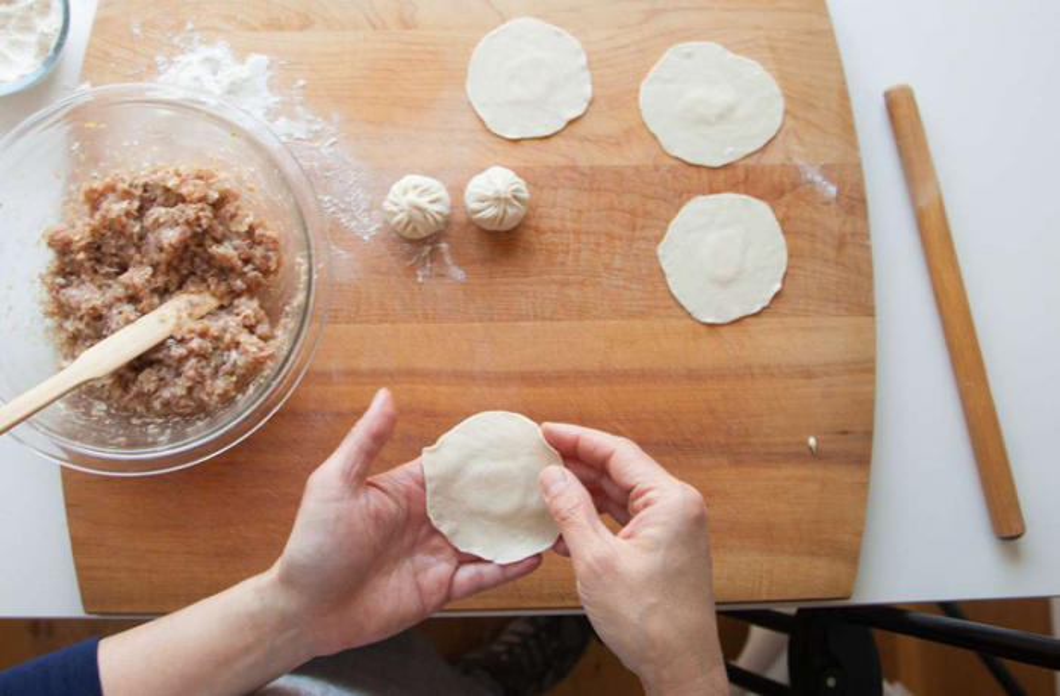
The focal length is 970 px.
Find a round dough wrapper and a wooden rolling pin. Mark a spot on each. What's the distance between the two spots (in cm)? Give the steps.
Round dough wrapper: at (491, 486), depth ≈ 59.8 cm
Wooden rolling pin: at (957, 316), depth ≈ 63.2 cm
Offset across the image ≈ 32.1 cm
Depth offset = 63.2 - 59.8 = 3.4 cm
Total distance = √(offset across the image² + depth offset²) = √(32.1² + 3.4²) = 32.3 cm
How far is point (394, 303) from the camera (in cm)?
61.8
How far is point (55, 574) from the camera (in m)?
0.601
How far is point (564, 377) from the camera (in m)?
0.618
